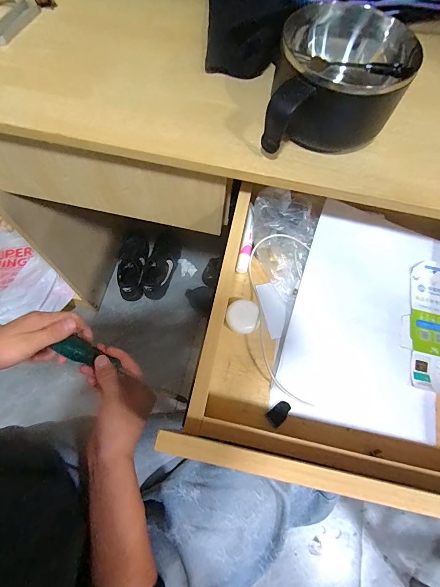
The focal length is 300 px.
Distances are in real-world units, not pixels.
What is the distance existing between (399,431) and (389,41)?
43.8cm

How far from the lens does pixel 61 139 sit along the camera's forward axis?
369 mm

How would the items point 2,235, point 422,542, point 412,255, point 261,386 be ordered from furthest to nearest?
point 2,235, point 422,542, point 412,255, point 261,386

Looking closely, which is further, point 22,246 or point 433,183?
point 22,246

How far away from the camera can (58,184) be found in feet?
1.577

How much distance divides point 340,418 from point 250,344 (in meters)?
0.158

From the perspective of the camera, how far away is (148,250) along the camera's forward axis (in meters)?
1.074

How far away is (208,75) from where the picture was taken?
0.420 metres

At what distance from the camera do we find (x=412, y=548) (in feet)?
2.640

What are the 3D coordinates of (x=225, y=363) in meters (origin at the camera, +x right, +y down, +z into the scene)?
(0.007, 0.094, 0.406)

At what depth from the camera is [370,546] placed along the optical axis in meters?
0.814

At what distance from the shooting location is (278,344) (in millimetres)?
420

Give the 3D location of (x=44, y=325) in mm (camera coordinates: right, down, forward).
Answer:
(-214, 39, 370)

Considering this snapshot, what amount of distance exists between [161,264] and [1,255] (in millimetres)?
505

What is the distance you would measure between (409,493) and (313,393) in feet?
0.630

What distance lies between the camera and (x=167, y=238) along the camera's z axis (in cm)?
109.4

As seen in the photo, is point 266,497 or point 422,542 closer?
point 266,497

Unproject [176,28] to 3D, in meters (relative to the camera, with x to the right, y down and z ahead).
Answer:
(-0.065, -0.397, 0.453)

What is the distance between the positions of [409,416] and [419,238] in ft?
0.851

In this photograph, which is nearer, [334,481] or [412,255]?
[334,481]

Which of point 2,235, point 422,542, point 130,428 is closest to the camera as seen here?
point 130,428

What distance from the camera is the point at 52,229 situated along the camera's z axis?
0.677 metres

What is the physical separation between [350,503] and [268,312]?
0.753m
